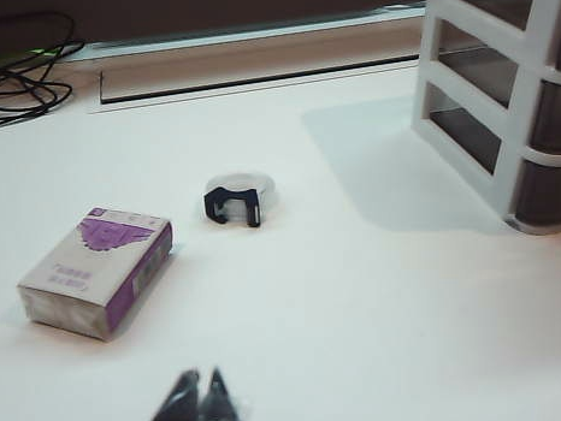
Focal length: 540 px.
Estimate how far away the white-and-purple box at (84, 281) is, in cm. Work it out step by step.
Physical span: about 7.7 cm
Edge pixels: (53, 325), (134, 212)
Apparent span = sqrt((134 - 53)^2 + (325 - 212)^2) = 139 px
Depth = focal length * physical span / apparent span = 540 * 7.7 / 139 = 29.9 cm
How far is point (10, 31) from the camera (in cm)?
61.3
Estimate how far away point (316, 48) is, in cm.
64.2
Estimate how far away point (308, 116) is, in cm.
49.4
